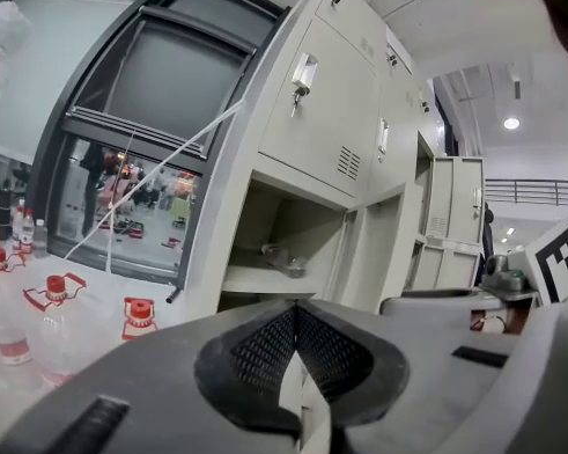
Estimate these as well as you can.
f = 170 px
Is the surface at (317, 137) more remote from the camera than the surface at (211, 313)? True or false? True.
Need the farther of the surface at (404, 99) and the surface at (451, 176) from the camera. The surface at (451, 176).
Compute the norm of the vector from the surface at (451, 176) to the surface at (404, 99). 0.448 m.
